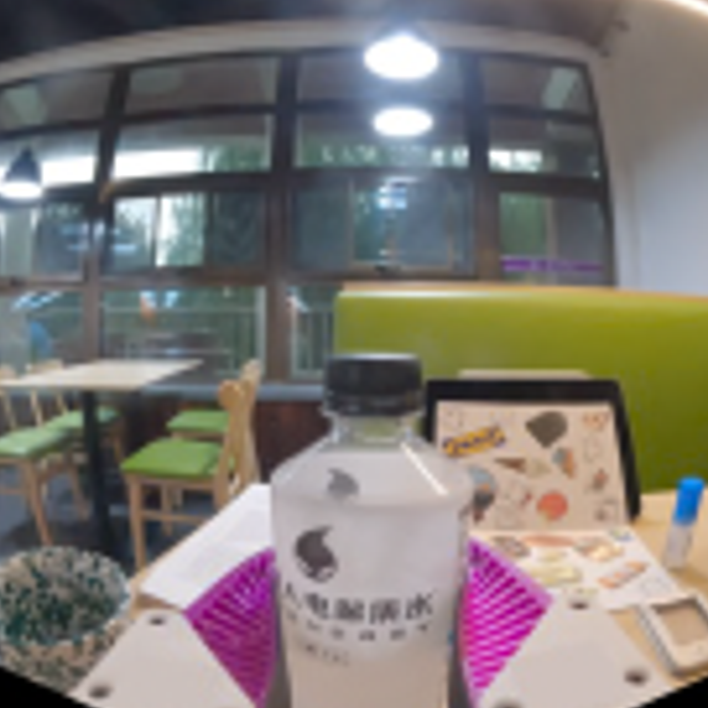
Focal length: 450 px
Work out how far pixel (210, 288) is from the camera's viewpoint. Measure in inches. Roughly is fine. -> 117 inches
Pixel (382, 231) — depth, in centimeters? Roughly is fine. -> 292 centimeters
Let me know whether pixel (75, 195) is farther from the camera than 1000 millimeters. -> yes
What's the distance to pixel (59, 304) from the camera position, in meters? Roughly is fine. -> 2.89 meters
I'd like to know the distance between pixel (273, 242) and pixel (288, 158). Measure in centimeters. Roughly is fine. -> 59 centimeters
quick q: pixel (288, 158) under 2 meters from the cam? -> no
